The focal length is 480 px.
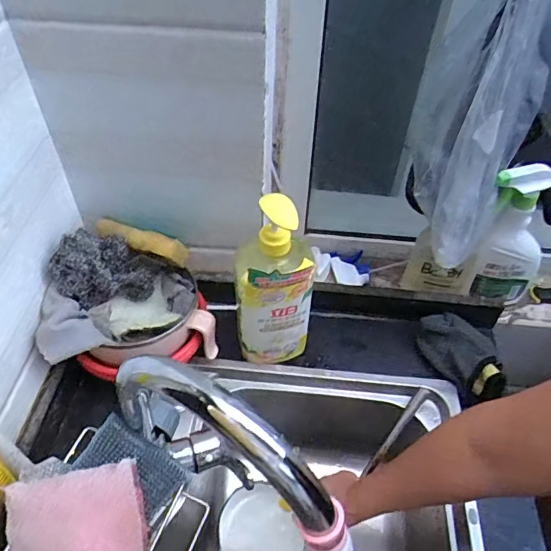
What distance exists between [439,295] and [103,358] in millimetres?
475

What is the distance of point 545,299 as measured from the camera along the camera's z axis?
74.8cm

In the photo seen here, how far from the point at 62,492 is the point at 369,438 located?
48.7 cm

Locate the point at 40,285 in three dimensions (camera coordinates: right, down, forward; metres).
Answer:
(-0.273, 0.012, 0.556)

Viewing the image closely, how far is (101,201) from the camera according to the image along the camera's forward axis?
62.7 cm

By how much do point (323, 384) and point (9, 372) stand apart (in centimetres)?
38.3

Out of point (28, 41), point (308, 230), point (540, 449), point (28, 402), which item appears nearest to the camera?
point (540, 449)

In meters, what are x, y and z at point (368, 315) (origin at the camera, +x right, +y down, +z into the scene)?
(0.140, 0.061, 0.723)

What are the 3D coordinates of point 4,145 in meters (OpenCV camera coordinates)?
(-0.270, -0.130, 0.475)

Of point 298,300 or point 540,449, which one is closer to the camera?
point 540,449

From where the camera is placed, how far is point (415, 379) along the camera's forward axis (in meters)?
0.650

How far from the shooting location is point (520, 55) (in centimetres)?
49.2

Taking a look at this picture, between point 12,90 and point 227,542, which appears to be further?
point 227,542

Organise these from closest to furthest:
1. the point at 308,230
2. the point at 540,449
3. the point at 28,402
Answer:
the point at 540,449, the point at 28,402, the point at 308,230

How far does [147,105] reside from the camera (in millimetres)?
515

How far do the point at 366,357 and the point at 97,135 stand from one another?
1.491 ft

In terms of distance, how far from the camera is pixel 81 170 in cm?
58.8

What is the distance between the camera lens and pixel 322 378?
25.93 inches

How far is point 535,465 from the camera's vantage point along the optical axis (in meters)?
0.398

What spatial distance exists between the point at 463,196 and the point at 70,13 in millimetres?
463

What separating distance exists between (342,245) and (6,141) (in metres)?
0.506

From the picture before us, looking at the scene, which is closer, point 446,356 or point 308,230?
point 446,356

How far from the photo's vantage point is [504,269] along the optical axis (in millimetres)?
693
